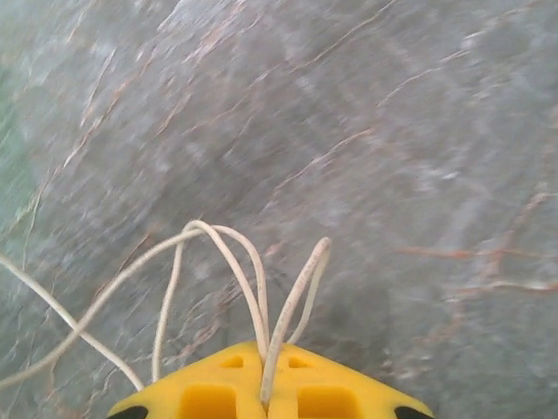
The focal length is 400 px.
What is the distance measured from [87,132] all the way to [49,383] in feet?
0.304

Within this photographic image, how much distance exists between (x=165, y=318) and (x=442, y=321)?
0.087 metres

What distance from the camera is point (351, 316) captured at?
0.400 feet

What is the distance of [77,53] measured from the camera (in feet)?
0.548

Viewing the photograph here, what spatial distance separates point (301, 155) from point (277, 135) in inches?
0.47

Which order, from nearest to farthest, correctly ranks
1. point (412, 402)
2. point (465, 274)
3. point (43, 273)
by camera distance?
point (412, 402) → point (465, 274) → point (43, 273)

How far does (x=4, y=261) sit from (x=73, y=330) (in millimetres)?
40

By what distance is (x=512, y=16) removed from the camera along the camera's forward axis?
0.141 m

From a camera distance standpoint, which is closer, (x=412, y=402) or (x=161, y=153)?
(x=412, y=402)

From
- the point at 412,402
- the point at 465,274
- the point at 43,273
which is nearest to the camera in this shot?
the point at 412,402

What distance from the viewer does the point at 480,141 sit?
13.0cm

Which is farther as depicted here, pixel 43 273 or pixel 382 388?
pixel 43 273

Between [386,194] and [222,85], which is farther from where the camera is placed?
[222,85]

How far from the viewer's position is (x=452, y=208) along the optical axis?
4.96 inches

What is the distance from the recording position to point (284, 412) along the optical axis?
63 mm

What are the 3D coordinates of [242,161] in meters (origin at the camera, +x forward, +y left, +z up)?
(0.142, 0.013, 0.017)

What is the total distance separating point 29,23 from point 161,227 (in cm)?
12.1

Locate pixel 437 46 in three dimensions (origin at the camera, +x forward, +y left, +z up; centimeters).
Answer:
(14.2, -5.6, 5.8)

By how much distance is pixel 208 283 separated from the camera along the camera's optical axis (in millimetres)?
132

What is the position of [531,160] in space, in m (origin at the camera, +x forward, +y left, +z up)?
(0.126, -0.079, 0.015)

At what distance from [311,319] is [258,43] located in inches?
4.12

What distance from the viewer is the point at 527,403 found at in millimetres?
109

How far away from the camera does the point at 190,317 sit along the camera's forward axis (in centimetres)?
12.9
